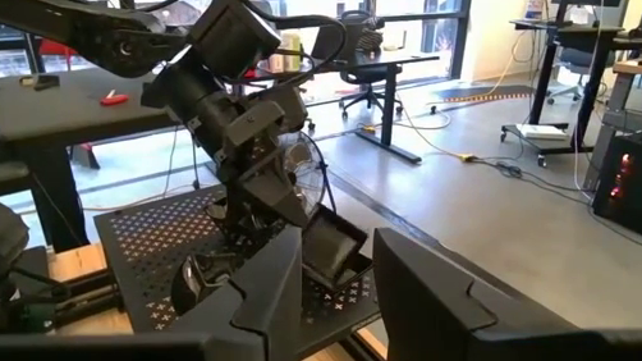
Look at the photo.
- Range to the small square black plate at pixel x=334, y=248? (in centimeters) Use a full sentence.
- Relative to the camera, the small square black plate at pixel x=334, y=248 sits at a depth of 39.9 centimeters.
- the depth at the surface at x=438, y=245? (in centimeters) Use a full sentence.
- The depth of the surface at x=438, y=245 is 224.0 centimeters.
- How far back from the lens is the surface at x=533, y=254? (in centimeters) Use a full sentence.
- From the lens, the surface at x=533, y=254 is about 218.0 centimeters away.
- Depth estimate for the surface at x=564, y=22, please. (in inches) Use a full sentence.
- Along the camera's viewing axis, the surface at x=564, y=22 is 112.1 inches out.
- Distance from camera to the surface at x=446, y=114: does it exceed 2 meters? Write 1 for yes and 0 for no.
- 1
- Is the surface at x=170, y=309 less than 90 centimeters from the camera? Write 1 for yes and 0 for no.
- 1
